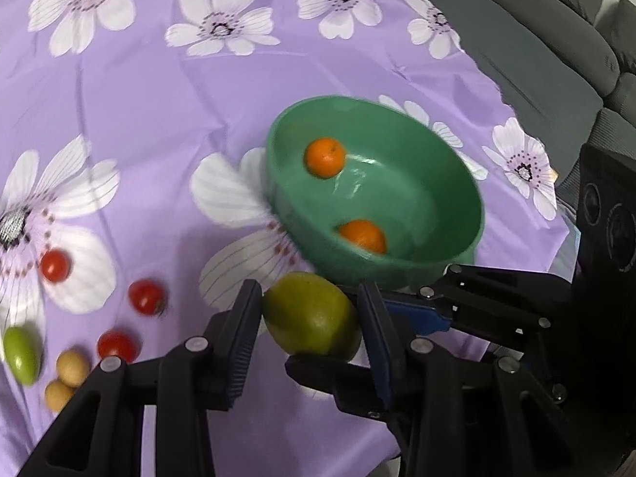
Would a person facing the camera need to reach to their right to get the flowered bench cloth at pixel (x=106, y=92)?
Yes
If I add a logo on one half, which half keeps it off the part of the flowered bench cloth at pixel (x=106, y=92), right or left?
Right
